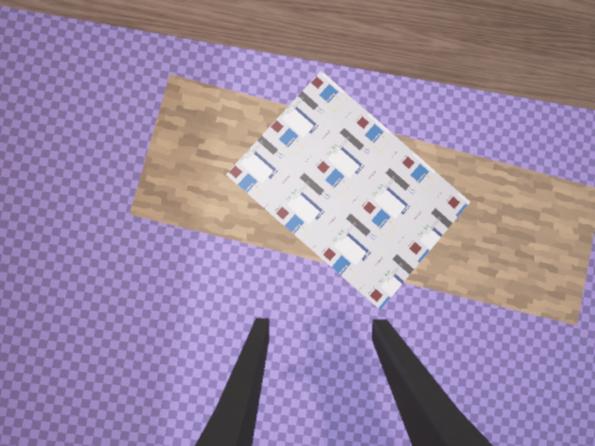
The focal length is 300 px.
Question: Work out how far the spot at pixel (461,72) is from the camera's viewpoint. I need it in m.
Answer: Approx. 1.155 metres.

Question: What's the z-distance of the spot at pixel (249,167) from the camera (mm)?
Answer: Approx. 437 millimetres.

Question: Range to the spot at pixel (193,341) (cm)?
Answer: Approx. 42.3 centimetres.

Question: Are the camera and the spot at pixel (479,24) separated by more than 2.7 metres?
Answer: Nope.

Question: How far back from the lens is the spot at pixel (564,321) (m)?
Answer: Approx. 0.442 metres.

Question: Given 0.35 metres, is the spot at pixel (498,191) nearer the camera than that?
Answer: Nope.

